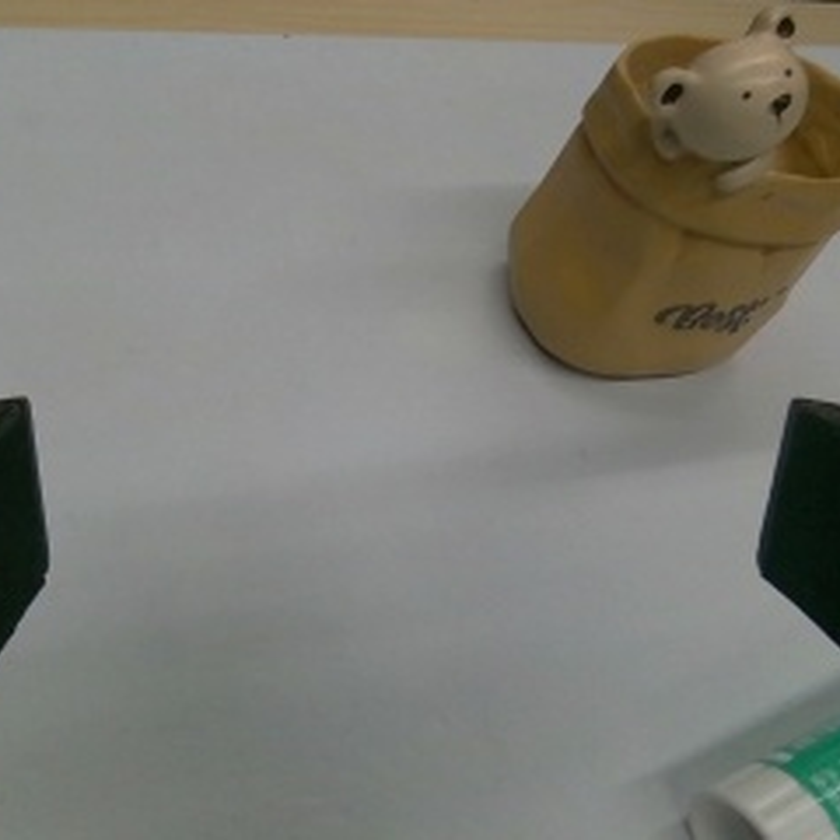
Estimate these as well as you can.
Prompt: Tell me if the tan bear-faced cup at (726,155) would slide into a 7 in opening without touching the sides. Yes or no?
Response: yes

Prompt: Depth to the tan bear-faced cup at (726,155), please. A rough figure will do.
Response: 17 cm

